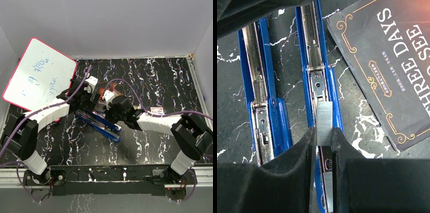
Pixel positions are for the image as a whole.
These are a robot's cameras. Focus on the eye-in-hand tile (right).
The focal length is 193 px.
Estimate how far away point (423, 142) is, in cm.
19.3
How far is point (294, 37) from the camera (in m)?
0.200
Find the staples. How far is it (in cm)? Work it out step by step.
Pixel: (324, 122)
Edges: (324, 101), (324, 145)
Size in pixels = 145 - 101 = 44 px
Physical size ≈ 3.4 cm
Distance = focal length × physical size / size in pixels = 193 × 3.4 / 44 = 14.9 cm
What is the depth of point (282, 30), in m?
0.200
